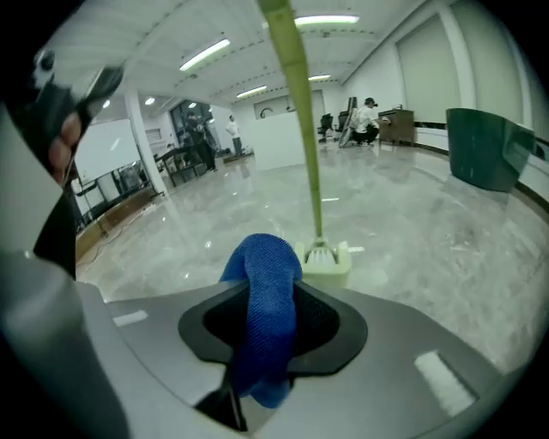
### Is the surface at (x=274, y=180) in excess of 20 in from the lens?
yes

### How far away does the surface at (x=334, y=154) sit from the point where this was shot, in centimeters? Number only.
161.4

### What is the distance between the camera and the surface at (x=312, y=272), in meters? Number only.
0.172

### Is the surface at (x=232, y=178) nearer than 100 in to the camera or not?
yes

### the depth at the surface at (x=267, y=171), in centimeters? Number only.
136.4

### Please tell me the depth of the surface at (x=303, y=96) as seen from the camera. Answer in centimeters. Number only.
9.3

